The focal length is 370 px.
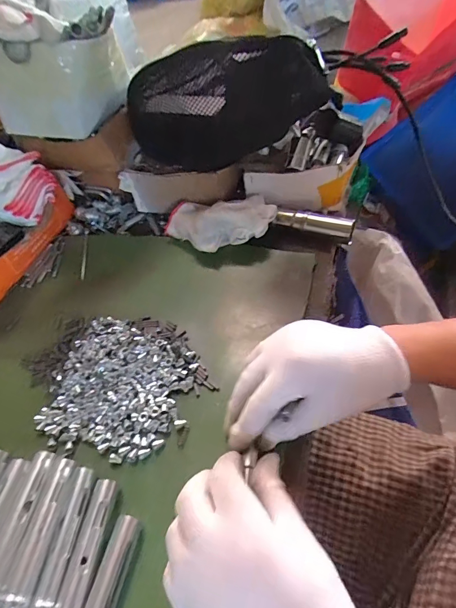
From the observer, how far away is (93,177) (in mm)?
522

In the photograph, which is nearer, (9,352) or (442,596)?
(442,596)

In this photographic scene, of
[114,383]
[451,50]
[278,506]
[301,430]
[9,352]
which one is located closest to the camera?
[278,506]

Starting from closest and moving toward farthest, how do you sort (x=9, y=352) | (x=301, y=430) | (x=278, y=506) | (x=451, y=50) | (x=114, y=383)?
(x=278, y=506) < (x=301, y=430) < (x=114, y=383) < (x=9, y=352) < (x=451, y=50)

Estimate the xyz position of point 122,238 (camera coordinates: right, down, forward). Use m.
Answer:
(-0.138, -0.085, 0.484)

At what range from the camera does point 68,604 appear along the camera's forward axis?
0.765ft

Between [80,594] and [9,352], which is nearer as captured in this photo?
[80,594]

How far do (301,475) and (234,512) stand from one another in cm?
19.9

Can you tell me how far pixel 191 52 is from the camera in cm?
44.5

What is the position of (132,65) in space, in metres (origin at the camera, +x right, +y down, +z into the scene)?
(-0.372, -0.933, 1.451)

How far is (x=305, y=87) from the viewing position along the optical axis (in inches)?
17.80

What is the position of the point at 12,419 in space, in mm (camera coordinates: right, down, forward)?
(-194, 105, 334)

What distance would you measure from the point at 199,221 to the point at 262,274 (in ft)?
0.312

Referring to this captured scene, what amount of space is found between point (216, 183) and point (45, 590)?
16.28 inches

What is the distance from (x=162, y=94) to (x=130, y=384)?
0.369 metres

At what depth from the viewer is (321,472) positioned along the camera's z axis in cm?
38.6

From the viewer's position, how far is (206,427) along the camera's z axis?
305 mm

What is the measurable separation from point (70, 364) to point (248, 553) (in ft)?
0.817

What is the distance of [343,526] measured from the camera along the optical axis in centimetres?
37.1

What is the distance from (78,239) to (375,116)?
0.636m

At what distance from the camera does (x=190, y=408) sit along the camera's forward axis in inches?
12.65

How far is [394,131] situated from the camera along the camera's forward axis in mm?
865
